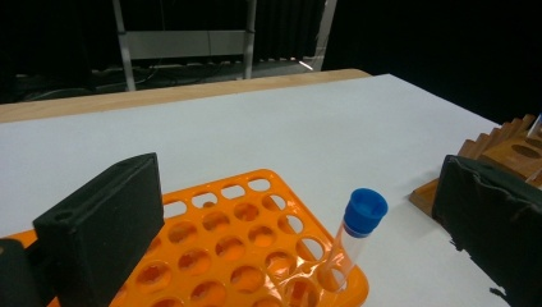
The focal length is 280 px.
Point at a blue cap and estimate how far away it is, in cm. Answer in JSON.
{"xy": [366, 212], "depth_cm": 11.8}
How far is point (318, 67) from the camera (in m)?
2.573
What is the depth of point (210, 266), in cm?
16.0
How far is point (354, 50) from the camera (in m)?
1.438
